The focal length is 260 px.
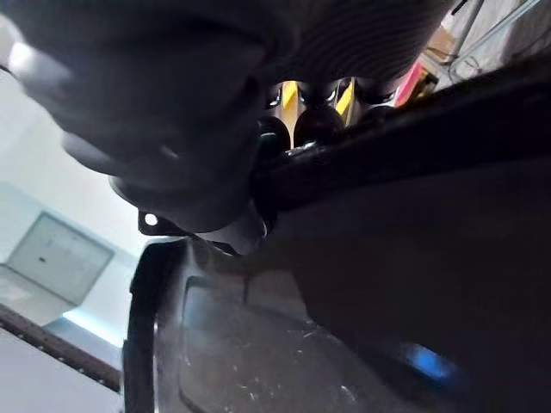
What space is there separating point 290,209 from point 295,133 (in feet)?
0.12

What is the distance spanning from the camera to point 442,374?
8.5 cm

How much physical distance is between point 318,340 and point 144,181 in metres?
0.10

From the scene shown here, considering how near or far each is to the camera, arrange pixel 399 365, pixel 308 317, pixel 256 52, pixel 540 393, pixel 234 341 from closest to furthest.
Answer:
pixel 256 52 < pixel 540 393 < pixel 399 365 < pixel 308 317 < pixel 234 341

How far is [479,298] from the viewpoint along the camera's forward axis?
0.07 m

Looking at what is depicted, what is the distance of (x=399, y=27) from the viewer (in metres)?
0.06

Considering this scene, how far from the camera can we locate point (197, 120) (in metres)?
0.05

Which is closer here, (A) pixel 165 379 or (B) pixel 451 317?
(B) pixel 451 317

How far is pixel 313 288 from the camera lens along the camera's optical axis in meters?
0.11

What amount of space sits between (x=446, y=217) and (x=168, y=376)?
18.7 centimetres

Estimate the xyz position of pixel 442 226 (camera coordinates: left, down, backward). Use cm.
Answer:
(-5.0, 0.3, -7.6)

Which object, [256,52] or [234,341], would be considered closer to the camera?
[256,52]

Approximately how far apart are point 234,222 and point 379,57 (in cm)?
6.2

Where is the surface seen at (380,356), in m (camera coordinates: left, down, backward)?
(-0.042, 0.052, -0.097)

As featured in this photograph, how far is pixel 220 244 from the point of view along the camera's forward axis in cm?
9.4

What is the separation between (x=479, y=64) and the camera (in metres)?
1.27

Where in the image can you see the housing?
[362,292]

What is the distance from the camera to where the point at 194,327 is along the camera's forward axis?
158 millimetres
